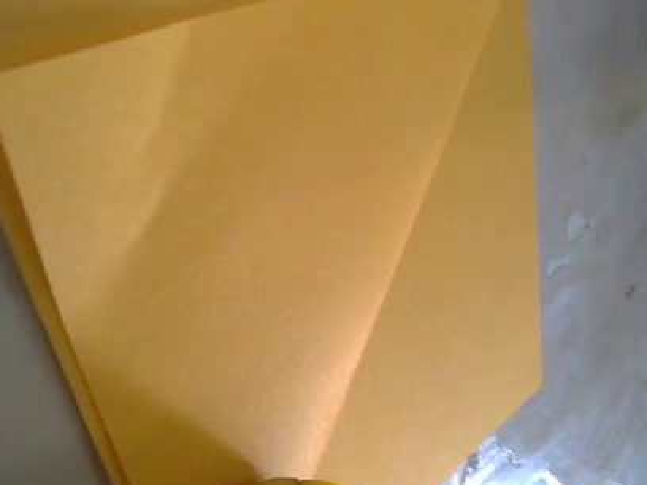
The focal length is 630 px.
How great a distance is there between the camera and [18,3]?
0.059 meters

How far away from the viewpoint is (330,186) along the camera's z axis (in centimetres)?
8.8

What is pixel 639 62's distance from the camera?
0.494 ft

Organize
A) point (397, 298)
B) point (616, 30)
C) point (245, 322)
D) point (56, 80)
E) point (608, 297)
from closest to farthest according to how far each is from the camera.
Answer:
point (56, 80) → point (245, 322) → point (397, 298) → point (616, 30) → point (608, 297)

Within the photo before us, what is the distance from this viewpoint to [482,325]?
0.124 m

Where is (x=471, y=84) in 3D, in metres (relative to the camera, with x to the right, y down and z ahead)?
(0.024, -0.026, 0.106)

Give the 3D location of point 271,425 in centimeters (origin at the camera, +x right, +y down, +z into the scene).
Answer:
(-0.7, 2.7, 8.9)

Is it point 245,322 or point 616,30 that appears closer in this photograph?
point 245,322

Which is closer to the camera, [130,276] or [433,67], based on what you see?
[130,276]

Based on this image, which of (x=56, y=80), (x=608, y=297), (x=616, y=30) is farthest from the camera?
(x=608, y=297)

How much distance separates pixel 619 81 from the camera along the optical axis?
0.146m

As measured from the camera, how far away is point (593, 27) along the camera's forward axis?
133 mm

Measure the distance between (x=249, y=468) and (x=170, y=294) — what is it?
0.101 feet

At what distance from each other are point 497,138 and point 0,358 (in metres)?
0.088

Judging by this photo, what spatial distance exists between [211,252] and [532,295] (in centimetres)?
8.4

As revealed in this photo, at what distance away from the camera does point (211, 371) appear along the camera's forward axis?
80 millimetres

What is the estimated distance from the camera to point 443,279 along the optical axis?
0.111 m

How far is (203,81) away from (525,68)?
0.069 metres

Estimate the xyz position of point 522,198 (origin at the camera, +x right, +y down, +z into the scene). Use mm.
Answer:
(39, -8, 125)

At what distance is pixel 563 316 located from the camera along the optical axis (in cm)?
15.0

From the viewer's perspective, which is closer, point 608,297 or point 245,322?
point 245,322

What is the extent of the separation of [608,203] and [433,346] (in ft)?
0.229
